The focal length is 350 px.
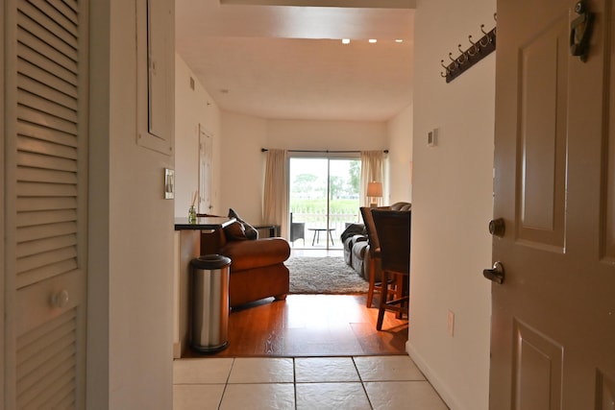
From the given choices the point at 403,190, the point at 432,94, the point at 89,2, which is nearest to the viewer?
the point at 89,2

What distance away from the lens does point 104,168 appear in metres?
0.92

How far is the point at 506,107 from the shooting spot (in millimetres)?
1088

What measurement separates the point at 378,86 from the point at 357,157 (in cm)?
253

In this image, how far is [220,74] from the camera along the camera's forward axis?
480 centimetres

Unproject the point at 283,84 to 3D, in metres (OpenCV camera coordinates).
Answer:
(-0.35, -1.80, 5.21)

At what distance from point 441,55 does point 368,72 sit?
2709 mm

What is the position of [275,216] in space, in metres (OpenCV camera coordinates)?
(-0.68, 0.24, 7.45)

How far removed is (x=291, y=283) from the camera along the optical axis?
15.0 feet

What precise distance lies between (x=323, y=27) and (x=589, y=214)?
251 cm

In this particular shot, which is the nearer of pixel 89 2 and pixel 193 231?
pixel 89 2

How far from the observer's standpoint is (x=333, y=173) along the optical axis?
25.5ft

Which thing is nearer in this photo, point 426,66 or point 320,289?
point 426,66

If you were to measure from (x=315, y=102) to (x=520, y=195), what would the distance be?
5494 millimetres

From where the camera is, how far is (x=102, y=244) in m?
0.93

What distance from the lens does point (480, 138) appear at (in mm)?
1630

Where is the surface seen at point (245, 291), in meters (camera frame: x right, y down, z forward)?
(-0.62, 0.86, 3.50)

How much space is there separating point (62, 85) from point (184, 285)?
190 centimetres

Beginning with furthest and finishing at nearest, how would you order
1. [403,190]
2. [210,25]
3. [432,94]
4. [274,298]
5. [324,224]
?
1. [324,224]
2. [403,190]
3. [274,298]
4. [210,25]
5. [432,94]

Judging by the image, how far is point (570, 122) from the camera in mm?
808

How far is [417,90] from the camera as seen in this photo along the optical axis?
2.50m

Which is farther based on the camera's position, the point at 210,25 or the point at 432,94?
the point at 210,25

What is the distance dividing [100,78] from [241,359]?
2.09m
